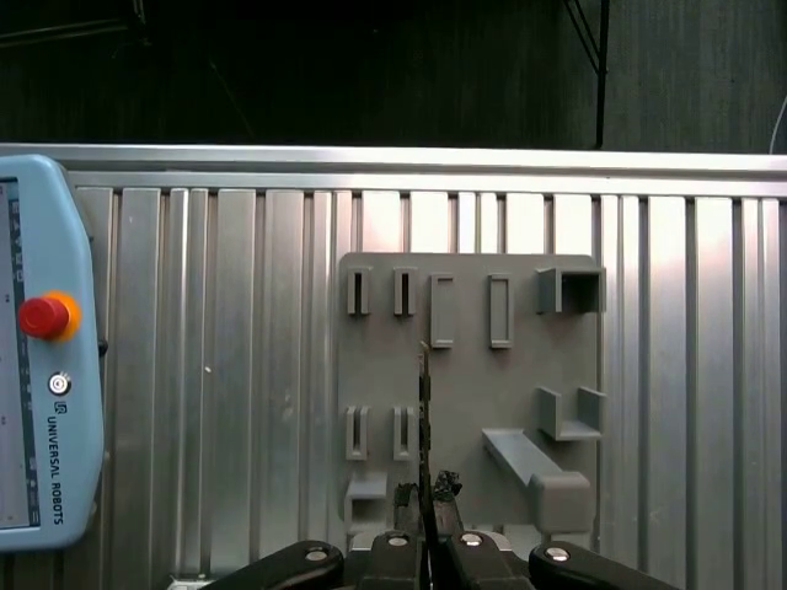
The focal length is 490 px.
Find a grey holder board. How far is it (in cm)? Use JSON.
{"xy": [501, 350], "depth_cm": 39.0}
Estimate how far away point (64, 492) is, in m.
0.354
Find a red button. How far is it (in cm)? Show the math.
Position in the image: (42, 314)
Endpoints: (44, 296), (44, 338)
Size in the image = 338 − 296 = 42 px
Physical size ≈ 2.9 cm
Depth = focal length × physical size ÷ size in the image = 490 × 2.9 ÷ 42 = 33.8 cm
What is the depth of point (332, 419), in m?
0.394
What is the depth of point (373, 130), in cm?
121.9
